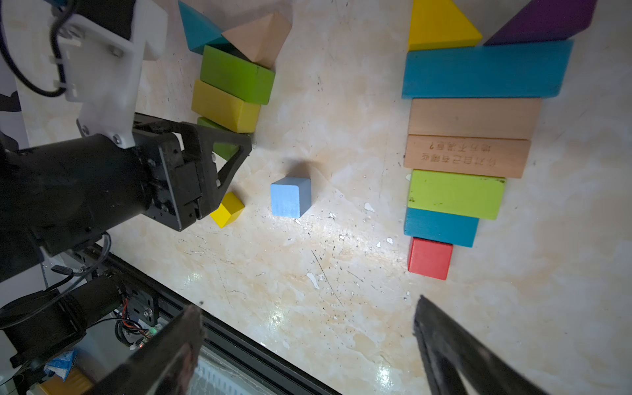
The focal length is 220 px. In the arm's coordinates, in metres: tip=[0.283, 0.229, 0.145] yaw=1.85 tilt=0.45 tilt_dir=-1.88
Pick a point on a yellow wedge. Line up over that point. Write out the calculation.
Yellow wedge: at (441, 25)
Where the gripper would land: (362, 217)
Gap right in the image ~ 0.047 m
Gap up in the image ~ 0.135 m
Image right, in the arm's axes = (cos(yaw), sin(yaw)) = (cos(1.85), sin(1.85)) = (-0.276, 0.961)
Image up, in the arm's axes = (-sin(yaw), cos(yaw)) = (-0.961, -0.276)
Move = gap right * image right + gap up * image up = 0.047 * (-0.276, 0.961) + 0.135 * (-0.961, -0.276) = (-0.143, 0.008) m
New position = tip + move = (0.283, 0.229) + (-0.143, 0.008) = (0.140, 0.237) m
Distance to move = sqrt((-0.143)**2 + 0.008**2) = 0.143 m
Lined up before moving (within 0.02 m)? 0.143 >= 0.02, so no
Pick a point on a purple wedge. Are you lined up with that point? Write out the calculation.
Purple wedge: at (543, 20)
Where the gripper would land: (362, 217)
Gap right in the image ~ 0.097 m
Gap up in the image ~ 0.130 m
Image right, in the arm's axes = (cos(yaw), sin(yaw)) = (cos(1.85), sin(1.85)) = (-0.276, 0.961)
Image up, in the arm's axes = (-sin(yaw), cos(yaw)) = (-0.961, -0.276)
Move = gap right * image right + gap up * image up = 0.097 * (-0.276, 0.961) + 0.130 * (-0.961, -0.276) = (-0.152, 0.057) m
New position = tip + move = (0.283, 0.229) + (-0.152, 0.057) = (0.131, 0.286) m
Distance to move = sqrt((-0.152)**2 + 0.057**2) = 0.162 m
Lined up (within 0.02 m)? 0.162 >= 0.02, so no
